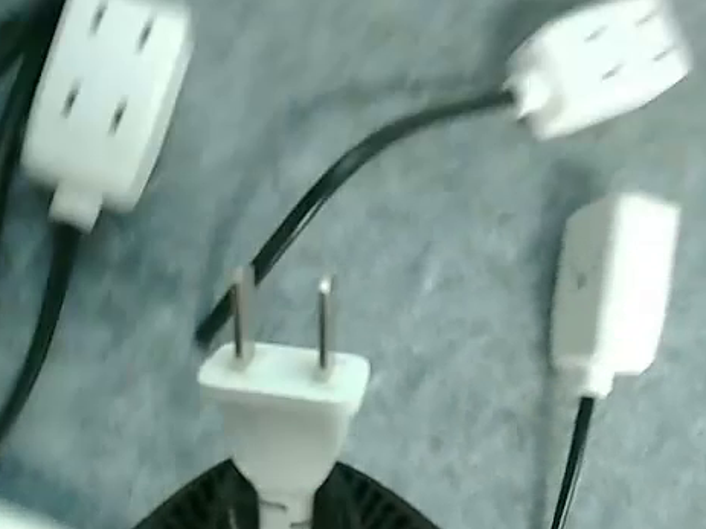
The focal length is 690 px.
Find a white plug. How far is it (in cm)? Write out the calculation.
Pixel: (598, 63)
Endpoints: (576, 11), (615, 115)
Size in the image = sqrt((615 - 576)^2 + (115 - 11)^2) = 111 px
Real size: about 3.3 cm
Depth = focal length * real size / size in the image = 690 * 3.3 / 111 = 20.5 cm
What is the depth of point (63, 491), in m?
0.184
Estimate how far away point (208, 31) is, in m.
0.194
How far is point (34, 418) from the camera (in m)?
0.183
